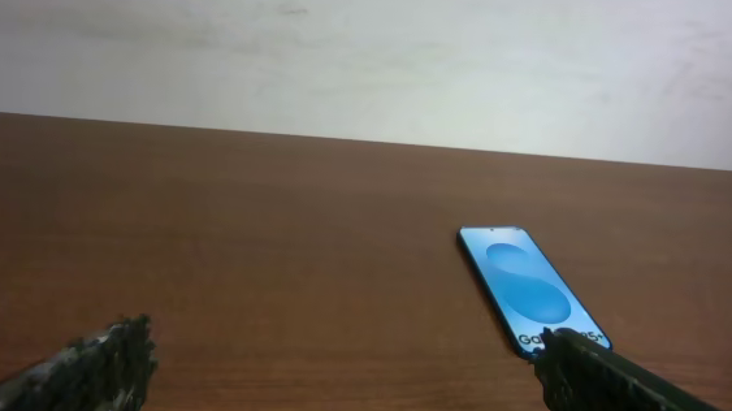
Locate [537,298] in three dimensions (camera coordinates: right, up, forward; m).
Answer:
(0.144, -0.078, 0.360)

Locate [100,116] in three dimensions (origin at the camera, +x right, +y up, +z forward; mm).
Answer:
(-383, 129, 592)

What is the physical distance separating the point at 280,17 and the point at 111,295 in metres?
0.39

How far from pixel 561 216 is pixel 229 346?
0.39 metres

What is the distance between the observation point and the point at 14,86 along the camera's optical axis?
1.848 feet

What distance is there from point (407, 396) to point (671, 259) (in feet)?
1.12

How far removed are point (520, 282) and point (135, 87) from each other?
0.55m

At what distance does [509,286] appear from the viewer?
37.0 centimetres

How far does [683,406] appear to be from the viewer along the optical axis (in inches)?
2.51

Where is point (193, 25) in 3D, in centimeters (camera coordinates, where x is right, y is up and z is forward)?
(-22.5, 23.4, 53.4)

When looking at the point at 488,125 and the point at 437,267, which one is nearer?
the point at 437,267

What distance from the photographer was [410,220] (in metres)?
0.45

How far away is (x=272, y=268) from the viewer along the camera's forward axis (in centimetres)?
36.3

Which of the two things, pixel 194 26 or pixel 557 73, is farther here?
pixel 557 73

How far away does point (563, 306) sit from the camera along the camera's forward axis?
35.6 centimetres

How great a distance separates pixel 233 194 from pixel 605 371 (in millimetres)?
426

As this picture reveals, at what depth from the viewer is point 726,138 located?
654mm

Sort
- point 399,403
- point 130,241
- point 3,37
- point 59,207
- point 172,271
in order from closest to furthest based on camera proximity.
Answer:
point 399,403
point 172,271
point 130,241
point 59,207
point 3,37

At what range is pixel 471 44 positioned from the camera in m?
0.56

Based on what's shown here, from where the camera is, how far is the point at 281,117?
1.988ft

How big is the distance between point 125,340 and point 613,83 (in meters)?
0.68

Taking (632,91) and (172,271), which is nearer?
(172,271)

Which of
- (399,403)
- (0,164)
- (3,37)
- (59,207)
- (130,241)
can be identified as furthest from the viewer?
(3,37)
